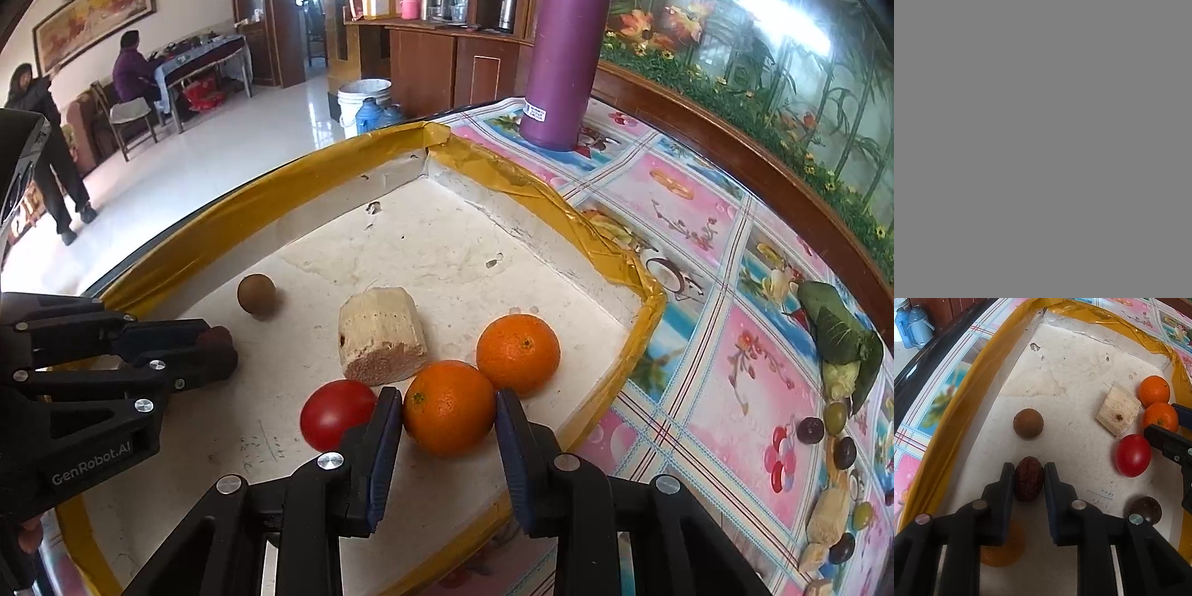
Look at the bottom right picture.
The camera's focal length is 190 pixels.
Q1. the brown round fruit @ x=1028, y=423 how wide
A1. 2.1 cm

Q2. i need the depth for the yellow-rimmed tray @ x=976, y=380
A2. 11.5 cm

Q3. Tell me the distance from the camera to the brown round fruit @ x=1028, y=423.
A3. 12.7 cm

